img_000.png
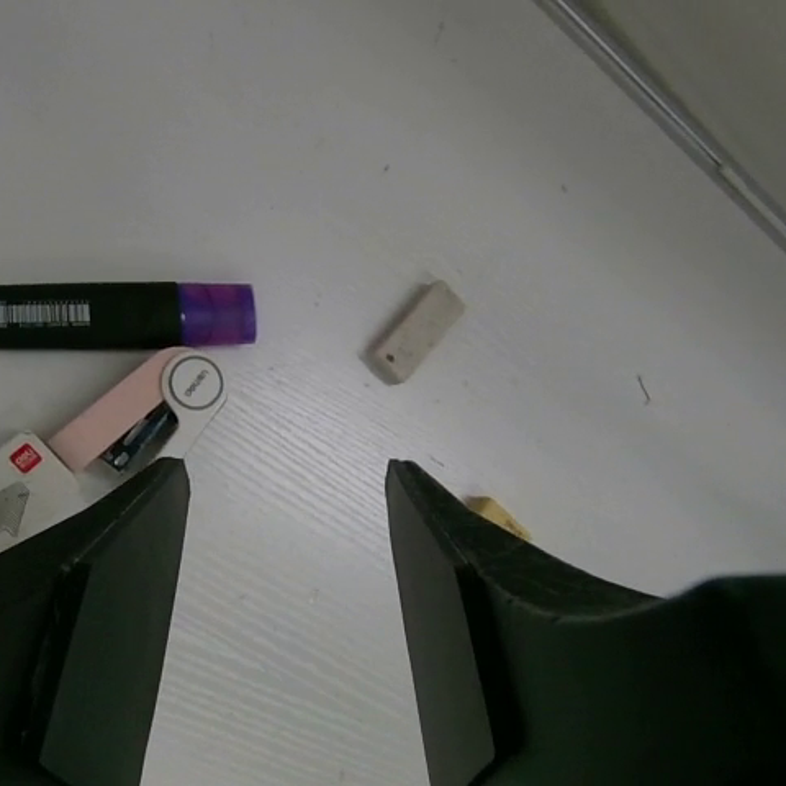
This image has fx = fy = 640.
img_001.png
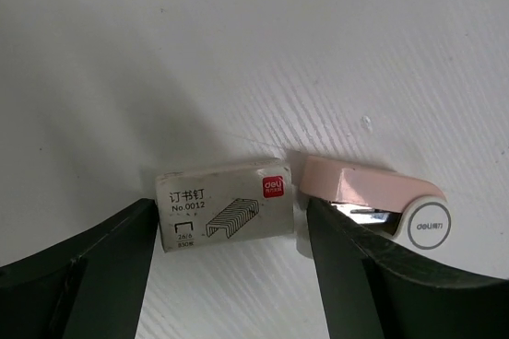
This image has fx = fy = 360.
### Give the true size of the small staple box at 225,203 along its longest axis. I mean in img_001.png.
approximately 2.1 inches

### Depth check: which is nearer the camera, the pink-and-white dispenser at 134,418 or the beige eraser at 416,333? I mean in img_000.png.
the pink-and-white dispenser

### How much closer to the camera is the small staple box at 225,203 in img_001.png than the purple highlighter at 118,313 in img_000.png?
4.1 inches

